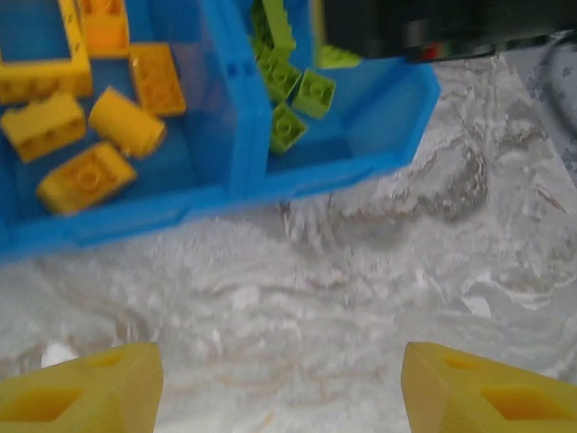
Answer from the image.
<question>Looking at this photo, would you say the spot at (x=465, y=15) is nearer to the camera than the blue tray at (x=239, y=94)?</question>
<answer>Yep.</answer>
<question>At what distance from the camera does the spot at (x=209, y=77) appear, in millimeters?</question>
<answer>It's about 262 mm away.</answer>
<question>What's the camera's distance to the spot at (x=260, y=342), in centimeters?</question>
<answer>31.4 cm, roughly.</answer>
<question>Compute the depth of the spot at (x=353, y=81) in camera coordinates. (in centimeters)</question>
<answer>37.3 cm or so.</answer>
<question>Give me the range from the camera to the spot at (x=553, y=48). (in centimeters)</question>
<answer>Depth: 56.8 cm.</answer>
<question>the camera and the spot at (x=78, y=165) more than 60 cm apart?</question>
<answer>Nope.</answer>
